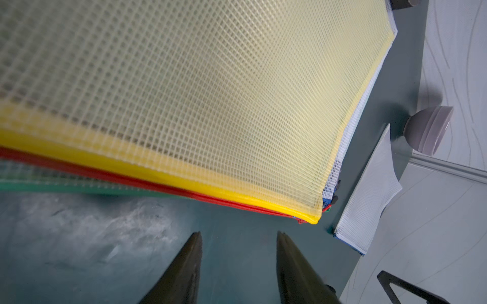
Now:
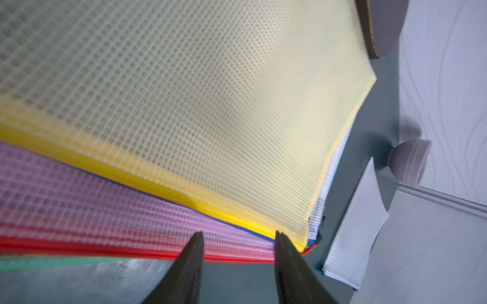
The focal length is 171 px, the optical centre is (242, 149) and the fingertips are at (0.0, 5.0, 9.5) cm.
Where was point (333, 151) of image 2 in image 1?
[346, 122]
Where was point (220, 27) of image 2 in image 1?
out of view
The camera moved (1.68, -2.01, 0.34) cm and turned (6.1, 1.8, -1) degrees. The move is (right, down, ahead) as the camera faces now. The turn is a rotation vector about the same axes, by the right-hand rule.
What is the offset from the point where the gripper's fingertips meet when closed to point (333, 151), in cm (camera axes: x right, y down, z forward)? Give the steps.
In image 1: (346, 122)
Lens distortion: small, but non-square pixels can throw off triangulation
Depth by eye ≈ 21.0 cm
Right of the camera = (x - centre x) * depth / focal length = (333 - 242) * 21.0 / 171 = 11.2 cm
Down from the camera = (y - centre y) * depth / focal length = (151 - 149) * 21.0 / 171 = 0.2 cm
Offset = (right, down, depth) - fingertips = (11.2, 0.2, 21.0) - (0.0, 5.0, 9.5) = (11.2, -4.8, 11.5) cm
Between the fingers? no
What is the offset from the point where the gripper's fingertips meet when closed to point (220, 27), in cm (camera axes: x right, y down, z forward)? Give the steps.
In image 1: out of view, so can't triangulate
Depth by eye ≈ 9.7 cm
Right of the camera ≈ -1.2 cm
Down from the camera ≈ -6.5 cm
Offset = (right, down, depth) - fingertips = (-1.2, -6.5, 9.7) - (0.0, 5.0, 9.5) = (-1.2, -11.5, 0.2) cm
Between the fingers? no
